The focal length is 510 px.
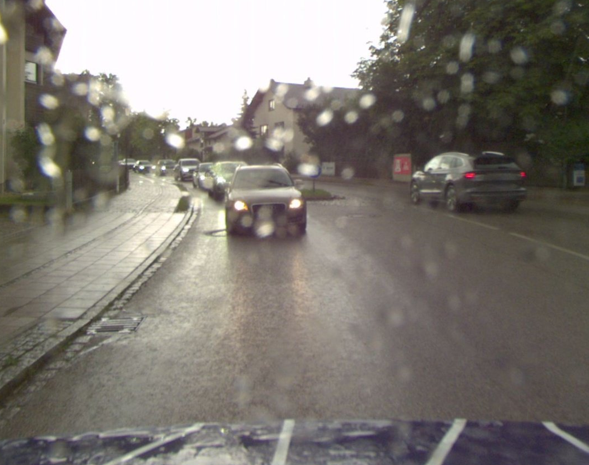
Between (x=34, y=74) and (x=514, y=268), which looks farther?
(x=34, y=74)

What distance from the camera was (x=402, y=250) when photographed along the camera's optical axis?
29.6 ft

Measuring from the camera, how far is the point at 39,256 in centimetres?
876

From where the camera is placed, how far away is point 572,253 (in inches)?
332

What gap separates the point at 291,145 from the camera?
5372 cm

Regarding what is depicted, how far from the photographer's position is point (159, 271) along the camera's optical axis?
8.03 metres

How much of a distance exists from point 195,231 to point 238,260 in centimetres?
374

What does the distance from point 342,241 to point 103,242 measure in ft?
15.7

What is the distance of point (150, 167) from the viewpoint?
2353 inches

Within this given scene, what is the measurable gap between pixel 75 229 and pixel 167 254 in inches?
155

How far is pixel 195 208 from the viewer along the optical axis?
57.2ft

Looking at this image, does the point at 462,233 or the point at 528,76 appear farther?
the point at 528,76

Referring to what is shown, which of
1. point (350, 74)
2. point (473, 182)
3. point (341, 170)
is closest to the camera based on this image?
point (473, 182)

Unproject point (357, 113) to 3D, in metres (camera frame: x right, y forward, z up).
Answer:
(3.94, 31.41, 7.64)

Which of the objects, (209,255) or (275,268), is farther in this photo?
(209,255)

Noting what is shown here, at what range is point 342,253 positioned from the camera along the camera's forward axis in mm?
8980

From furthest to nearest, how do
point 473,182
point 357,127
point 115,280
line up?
point 357,127, point 473,182, point 115,280

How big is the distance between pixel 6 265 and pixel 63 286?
1.80m

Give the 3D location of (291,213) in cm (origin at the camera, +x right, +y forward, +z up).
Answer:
(-7, 1051, 43)

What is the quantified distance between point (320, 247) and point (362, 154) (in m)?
24.8

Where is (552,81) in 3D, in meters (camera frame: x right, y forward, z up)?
(9.67, 18.47, 5.68)

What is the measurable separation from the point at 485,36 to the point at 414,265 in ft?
47.2

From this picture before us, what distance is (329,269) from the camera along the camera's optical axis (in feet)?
25.3
